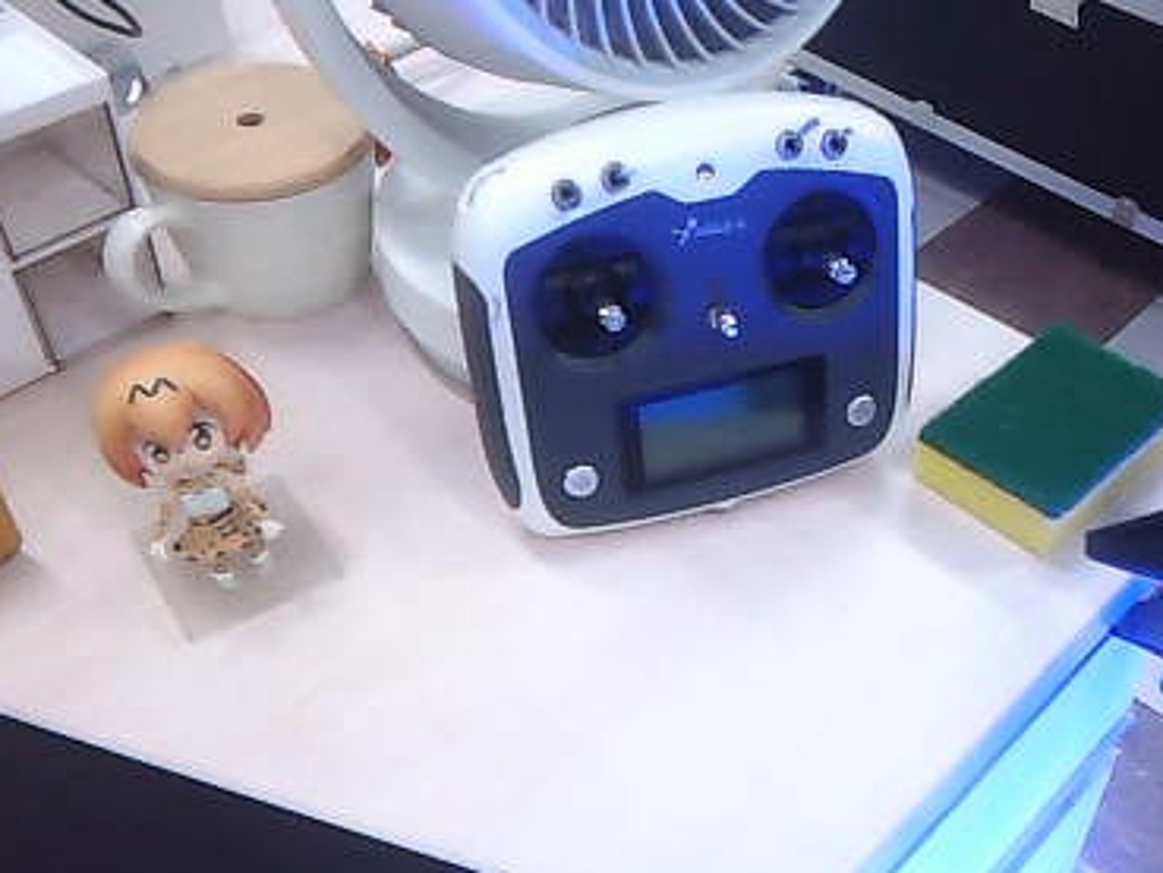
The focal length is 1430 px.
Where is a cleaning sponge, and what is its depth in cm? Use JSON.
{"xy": [1041, 439], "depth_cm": 58.5}
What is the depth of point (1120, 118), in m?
1.852
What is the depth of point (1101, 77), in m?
1.841
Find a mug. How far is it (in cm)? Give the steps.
Position in the image: (269, 260)
Opposite edges: (109, 275), (370, 227)
Size in the image = sqrt((370 - 109)**2 + (275 - 227)**2) = 265 px
Real size ~ 11.2 cm
Depth = focal length * real size / size in the image = 1430 * 11.2 / 265 = 60.4 cm
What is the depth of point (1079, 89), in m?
1.876
